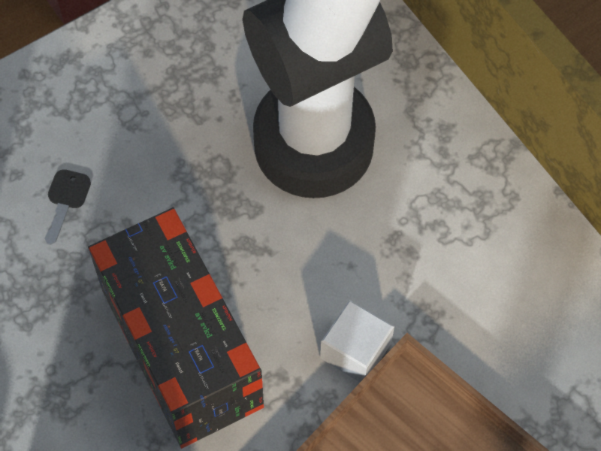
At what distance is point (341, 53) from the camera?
0.83 m

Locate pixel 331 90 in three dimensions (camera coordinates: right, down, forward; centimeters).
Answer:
(2.0, -8.6, 88.0)

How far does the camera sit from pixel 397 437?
0.90m

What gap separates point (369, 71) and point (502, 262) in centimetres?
18.0

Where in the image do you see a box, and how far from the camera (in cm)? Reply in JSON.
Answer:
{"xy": [178, 327], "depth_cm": 85.5}

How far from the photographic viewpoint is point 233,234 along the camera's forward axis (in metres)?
0.97

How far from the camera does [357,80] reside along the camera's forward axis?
102.1cm

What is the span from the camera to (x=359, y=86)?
1019 millimetres

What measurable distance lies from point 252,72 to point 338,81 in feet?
0.57

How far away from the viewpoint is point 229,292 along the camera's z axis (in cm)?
94.8

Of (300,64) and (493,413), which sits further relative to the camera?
(493,413)

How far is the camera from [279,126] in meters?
0.96

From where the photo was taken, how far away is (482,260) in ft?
3.15

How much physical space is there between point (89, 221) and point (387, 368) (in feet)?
0.77

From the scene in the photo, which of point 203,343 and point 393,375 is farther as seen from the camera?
point 393,375

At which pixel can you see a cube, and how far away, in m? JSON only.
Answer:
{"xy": [356, 341], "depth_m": 0.896}

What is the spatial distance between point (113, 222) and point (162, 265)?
0.11 meters

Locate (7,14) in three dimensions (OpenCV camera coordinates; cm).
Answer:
(-43.8, -31.4, 204.7)

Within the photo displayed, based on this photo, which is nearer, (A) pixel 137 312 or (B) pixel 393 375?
(A) pixel 137 312
